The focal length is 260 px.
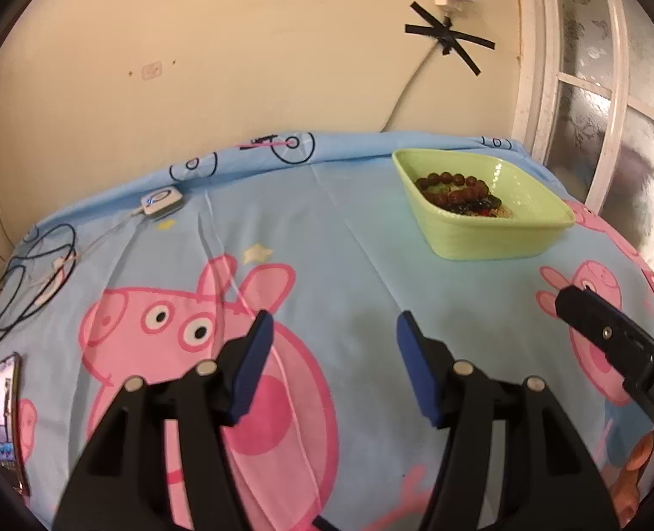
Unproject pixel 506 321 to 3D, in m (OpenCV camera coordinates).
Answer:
(0.131, 0.042, 0.158)

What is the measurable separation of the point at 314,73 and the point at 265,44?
0.094m

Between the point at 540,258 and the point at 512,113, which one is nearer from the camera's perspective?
the point at 540,258

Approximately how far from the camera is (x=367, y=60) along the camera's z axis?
33.0 cm

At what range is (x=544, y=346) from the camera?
135mm

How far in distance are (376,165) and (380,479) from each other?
0.391 m

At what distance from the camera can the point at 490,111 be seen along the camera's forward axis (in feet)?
1.418

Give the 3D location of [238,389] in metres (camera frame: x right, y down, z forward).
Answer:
(-0.029, 0.040, 0.075)

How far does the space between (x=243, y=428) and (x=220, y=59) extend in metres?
0.437

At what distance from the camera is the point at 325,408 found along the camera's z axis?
0.423ft

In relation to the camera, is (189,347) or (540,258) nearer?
(189,347)

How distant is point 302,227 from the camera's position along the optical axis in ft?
0.846

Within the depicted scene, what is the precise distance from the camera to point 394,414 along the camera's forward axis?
0.123m

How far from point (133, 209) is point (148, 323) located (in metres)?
0.249

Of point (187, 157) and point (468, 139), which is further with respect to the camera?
point (468, 139)

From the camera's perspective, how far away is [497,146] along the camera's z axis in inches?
17.26

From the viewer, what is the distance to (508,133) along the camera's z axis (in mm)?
478
